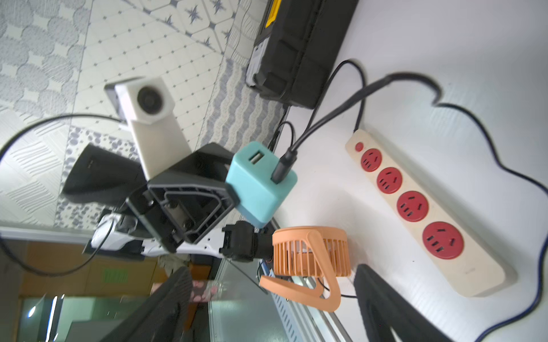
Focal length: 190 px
What translation of the gripper, in its own frame, lands the fingertips on the teal plug adapter at [261, 195]? Answer in inches.
The move is 0.3 in left, 0.5 in up and 1.9 in forward.
